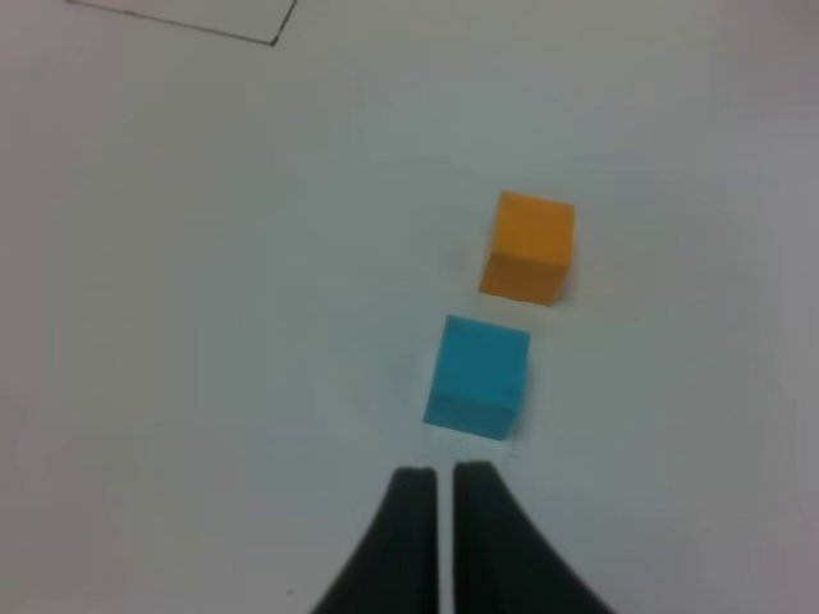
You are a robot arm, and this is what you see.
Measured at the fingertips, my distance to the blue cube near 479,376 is 22.9 cm.
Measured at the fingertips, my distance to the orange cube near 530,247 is 27.8 cm.
